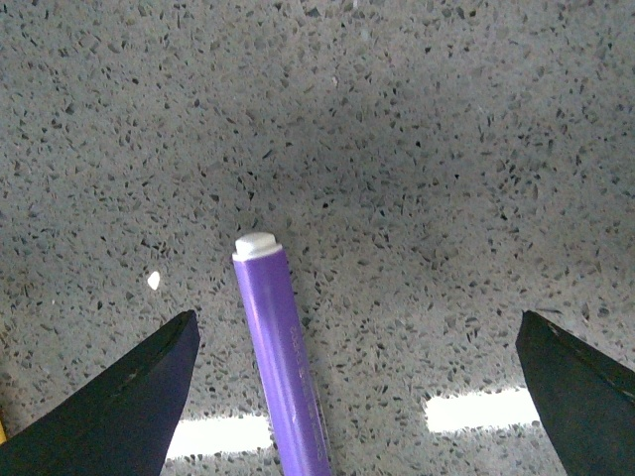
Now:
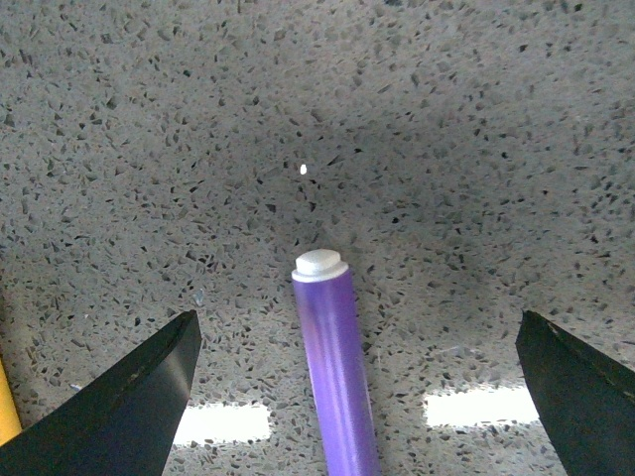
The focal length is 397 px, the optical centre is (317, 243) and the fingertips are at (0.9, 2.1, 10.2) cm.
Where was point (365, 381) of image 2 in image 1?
[304, 352]
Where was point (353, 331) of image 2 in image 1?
[289, 306]
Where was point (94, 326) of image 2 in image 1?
[61, 311]
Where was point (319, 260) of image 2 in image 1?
[255, 240]
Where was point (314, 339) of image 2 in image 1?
[254, 315]
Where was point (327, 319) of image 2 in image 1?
[264, 295]
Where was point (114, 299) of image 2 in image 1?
[78, 286]
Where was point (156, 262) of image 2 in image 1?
[114, 250]
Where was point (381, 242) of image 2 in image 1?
[313, 225]
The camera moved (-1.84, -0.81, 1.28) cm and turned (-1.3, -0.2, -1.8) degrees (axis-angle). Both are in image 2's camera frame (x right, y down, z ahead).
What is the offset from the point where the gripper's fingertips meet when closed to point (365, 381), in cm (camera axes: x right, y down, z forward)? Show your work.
In image 1: (304, 352)
Lens distortion: small
With the camera's turn undone = (304, 352) rotated by (1.3, 0.2, 1.8) degrees = (302, 342)
Parallax in x = 302 - 365 = -63 px
Pixels from centre = 302 - 317 = -15 px
Depth = (focal length * move right - pixels from centre * move ahead) / parallax = (397 * (-1.84) - (-15) * 1.28) / (-63) = (-730.48 - (-19.2)) / (-63) = -711.28 / (-63) = 11.3 cm
Right of the camera = (x - centre x) * depth / focal length = (365 - 317) * 11.3 / 397 = 1.4 cm
Down from the camera = (y - centre y) * depth / focal length = (381 - 243) * 11.3 / 397 = 3.9 cm
Offset = (right, down, depth) - fingertips = (1.4, 3.9, 11.3) - (0.9, 2.1, 10.2) = (0.5, 1.8, 1.1) cm
Between the fingers? no
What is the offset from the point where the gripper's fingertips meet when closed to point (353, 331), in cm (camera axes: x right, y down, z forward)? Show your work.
In image 1: (289, 306)
Lens distortion: small
With the camera's turn undone = (289, 306) rotated by (1.3, 0.2, 1.8) degrees = (289, 296)
Parallax in x = 289 - 353 = -64 px
Pixels from centre = 289 - 317 = -28 px
Depth = (focal length * move right - pixels from centre * move ahead) / parallax = (397 * (-1.84) - (-28) * 1.28) / (-64) = (-730.48 - (-35.84)) / (-64) = -694.64 / (-64) = 10.9 cm
Right of the camera = (x - centre x) * depth / focal length = (353 - 317) * 10.9 / 397 = 1.0 cm
Down from the camera = (y - centre y) * depth / focal length = (331 - 243) * 10.9 / 397 = 2.4 cm
Offset = (right, down, depth) - fingertips = (1.0, 2.4, 10.9) - (0.9, 2.1, 10.2) = (0.1, 0.3, 0.7) cm
Between the fingers? yes
